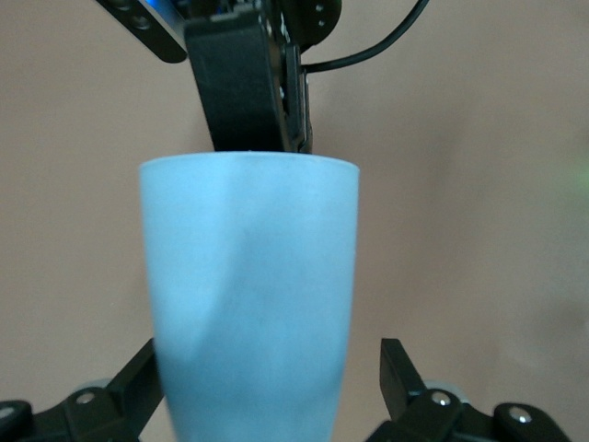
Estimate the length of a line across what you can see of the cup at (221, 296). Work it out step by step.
Real size: about 7.0 cm
Endpoints: (150, 296), (352, 296)
Apparent size = 352 - 150 = 202 px
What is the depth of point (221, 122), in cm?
13.9
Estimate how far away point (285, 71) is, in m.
0.151
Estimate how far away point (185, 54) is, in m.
0.208
